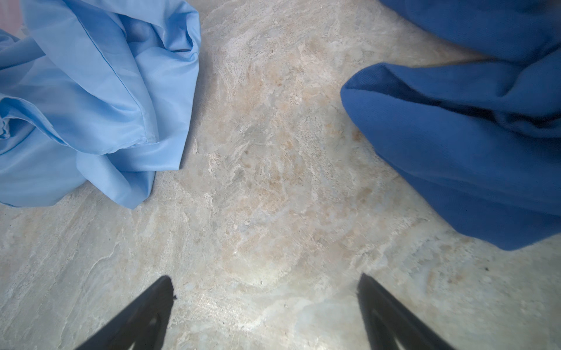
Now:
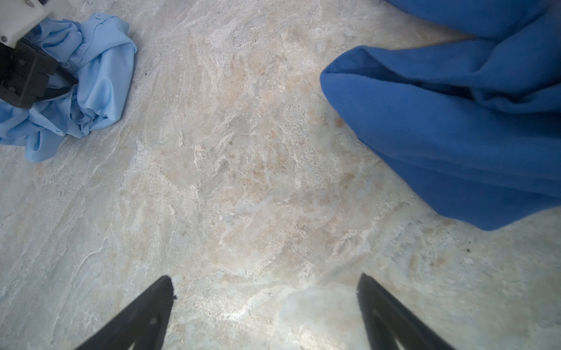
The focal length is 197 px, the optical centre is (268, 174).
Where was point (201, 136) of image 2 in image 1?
[216, 144]
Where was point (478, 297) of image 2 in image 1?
[496, 315]
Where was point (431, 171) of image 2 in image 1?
[451, 189]
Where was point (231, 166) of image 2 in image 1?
[247, 176]
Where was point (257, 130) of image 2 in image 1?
[274, 141]
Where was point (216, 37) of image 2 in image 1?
[232, 46]
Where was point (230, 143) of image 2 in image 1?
[246, 152]
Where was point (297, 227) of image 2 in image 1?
[313, 240]
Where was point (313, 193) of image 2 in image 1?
[330, 206]
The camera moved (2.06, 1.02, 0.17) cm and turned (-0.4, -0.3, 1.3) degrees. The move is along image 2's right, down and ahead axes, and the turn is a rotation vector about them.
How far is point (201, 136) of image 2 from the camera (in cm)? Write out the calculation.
In image 1: (216, 144)
Lens distortion: small
Without the rotation = (216, 144) rotated by (0.4, 0.3, -1.3) degrees = (216, 144)
Disparity in x = 216 - 201 = 15 px
Pixels from centre = 216 - 268 = -52 px
Depth = (focal length * move right - pixels from centre * move ahead) / disparity = (197 * 2.06 - (-52) * 0.17) / 15 = (405.82 - (-8.84)) / 15 = 414.66 / 15 = 27.6 cm
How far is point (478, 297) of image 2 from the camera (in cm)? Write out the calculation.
In image 1: (496, 315)
Lens distortion: small, but non-square pixels can throw off triangulation
Estimated depth ~ 16.1 cm
